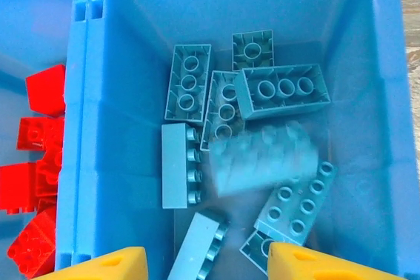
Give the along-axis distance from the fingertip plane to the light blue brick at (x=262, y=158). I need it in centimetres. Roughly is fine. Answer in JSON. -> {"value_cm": 10}
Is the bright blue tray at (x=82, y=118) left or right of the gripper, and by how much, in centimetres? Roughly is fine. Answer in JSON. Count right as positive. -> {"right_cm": -6}
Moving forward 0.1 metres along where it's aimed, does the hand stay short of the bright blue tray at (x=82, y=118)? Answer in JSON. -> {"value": false}
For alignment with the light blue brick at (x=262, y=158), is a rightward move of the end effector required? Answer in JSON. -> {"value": true}
